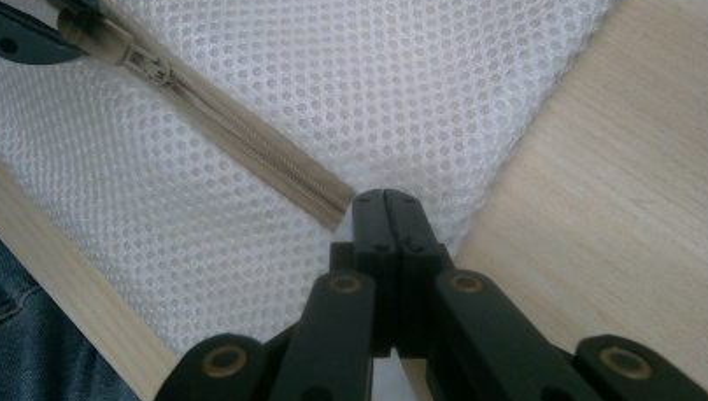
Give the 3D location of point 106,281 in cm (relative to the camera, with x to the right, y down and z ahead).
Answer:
(-8.7, 2.8, 13.2)

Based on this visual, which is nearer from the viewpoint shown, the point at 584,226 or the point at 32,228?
the point at 584,226

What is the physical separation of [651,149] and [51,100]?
0.617 feet

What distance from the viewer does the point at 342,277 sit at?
6.7 cm

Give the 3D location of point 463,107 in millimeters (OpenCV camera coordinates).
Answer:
(31, -26, 108)

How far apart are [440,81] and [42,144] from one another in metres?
0.138

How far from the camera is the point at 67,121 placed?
129 mm

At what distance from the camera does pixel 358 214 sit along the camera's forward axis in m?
0.083

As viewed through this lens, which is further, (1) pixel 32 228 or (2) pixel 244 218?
(1) pixel 32 228

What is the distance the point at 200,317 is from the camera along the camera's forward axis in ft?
0.378

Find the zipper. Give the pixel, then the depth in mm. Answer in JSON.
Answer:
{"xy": [267, 160], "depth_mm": 115}

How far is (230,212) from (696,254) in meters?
0.128

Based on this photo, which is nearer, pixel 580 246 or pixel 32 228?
pixel 580 246

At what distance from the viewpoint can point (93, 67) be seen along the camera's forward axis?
4.93 inches

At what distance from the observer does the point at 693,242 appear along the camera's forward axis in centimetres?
10.0

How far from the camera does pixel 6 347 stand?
194 mm

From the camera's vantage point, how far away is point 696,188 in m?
0.100
